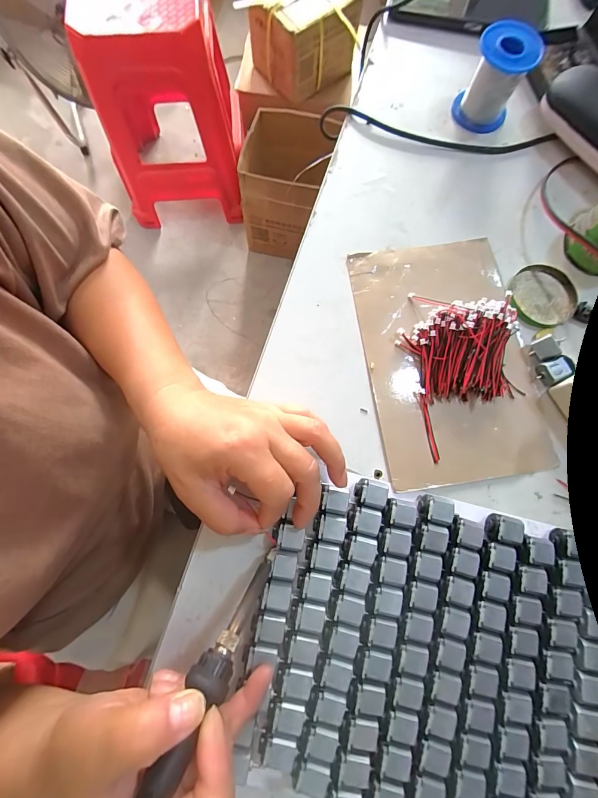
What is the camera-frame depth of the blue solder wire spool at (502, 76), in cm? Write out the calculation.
Edges: (525, 23), (464, 129)
Actual size parallel to the image plane ≈ 11.6 cm
Apparent size = √((525 - 464)² + (129 - 23)²) = 122 px
Focal length ≈ 350 px
Depth = focal length × actual size / apparent size = 350 × 11.6 / 122 = 33.3 cm
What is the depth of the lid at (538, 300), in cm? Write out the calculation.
Edges: (507, 291), (576, 291)
Actual size parallel to the image plane ≈ 6.2 cm
Apparent size = 576 - 507 = 69 px
Depth = focal length × actual size / apparent size = 350 × 6.2 / 69 = 31.4 cm
